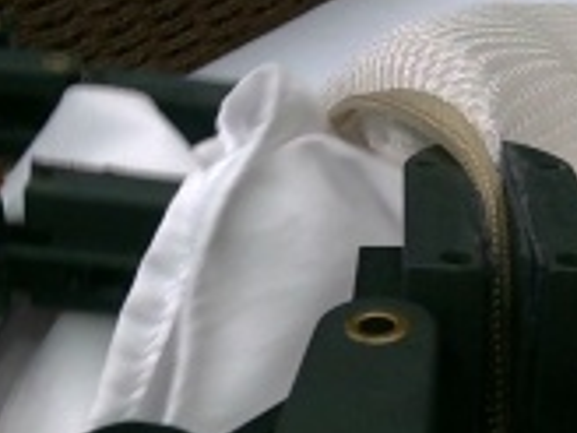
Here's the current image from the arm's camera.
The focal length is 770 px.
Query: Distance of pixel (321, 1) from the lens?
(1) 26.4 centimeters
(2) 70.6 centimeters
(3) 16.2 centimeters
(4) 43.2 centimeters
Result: 4
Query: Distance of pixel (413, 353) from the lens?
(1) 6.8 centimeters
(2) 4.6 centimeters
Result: 1
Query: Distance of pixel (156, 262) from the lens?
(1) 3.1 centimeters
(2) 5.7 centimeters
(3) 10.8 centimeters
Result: 3
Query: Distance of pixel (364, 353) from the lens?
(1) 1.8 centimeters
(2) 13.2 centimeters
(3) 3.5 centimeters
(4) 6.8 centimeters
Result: 4
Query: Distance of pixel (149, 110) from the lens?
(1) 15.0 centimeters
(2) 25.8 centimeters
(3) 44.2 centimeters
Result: 1
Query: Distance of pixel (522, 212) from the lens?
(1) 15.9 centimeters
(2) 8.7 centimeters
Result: 2
